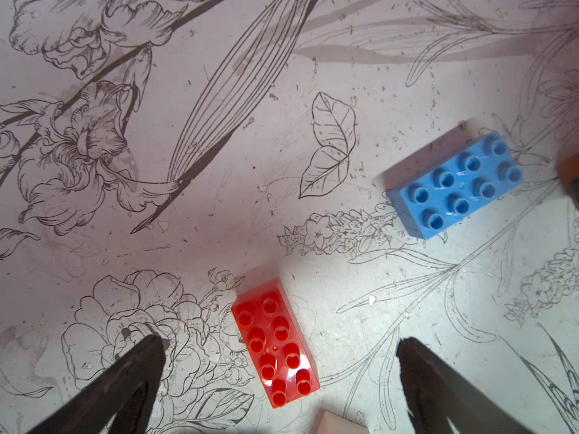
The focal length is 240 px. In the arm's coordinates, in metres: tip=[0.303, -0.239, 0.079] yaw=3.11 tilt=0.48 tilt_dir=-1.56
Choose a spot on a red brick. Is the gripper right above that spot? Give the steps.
Red brick: pixel (275, 343)
Spot straight below the gripper: (285, 303)
Gap right in the image ≈ -0.006 m
Gap up in the image ≈ -0.023 m
Image right, in the arm's axes = (cos(yaw), sin(yaw)) = (cos(3.11), sin(3.11)) = (-1.000, 0.032)
Image up, in the arm's axes = (-sin(yaw), cos(yaw)) = (-0.032, -1.000)
Move = gap right · image right + gap up · image up = -0.006 · (-1.000, 0.032) + (-0.023) · (-0.032, -1.000) = (0.007, 0.023) m
Goal = tip + move = (0.303, -0.239) + (0.007, 0.023) = (0.310, -0.216) m
Length of the move = √(0.007² + 0.023²) = 0.024 m
Lined up (within 0.02 m)? 0.024 ≥ 0.02, so no
